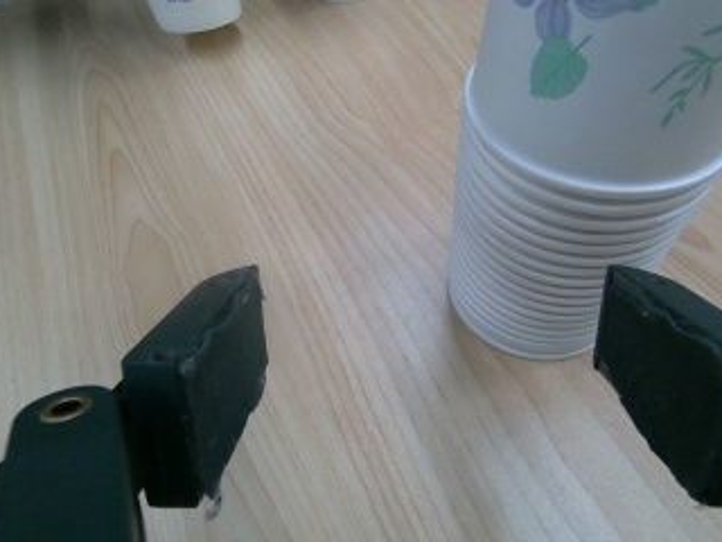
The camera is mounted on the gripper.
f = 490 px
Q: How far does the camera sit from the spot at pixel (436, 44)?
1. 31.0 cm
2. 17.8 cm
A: 1. 31.0 cm
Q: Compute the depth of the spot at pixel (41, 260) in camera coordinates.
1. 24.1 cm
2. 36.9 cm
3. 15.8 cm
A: 1. 24.1 cm
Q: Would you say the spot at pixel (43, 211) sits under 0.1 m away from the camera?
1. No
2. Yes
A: 1. No
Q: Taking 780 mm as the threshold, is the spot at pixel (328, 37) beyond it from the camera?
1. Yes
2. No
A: 2. No
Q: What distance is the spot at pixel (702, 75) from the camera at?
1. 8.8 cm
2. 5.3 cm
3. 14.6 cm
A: 1. 8.8 cm
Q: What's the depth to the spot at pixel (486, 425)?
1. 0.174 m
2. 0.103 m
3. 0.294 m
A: 1. 0.174 m
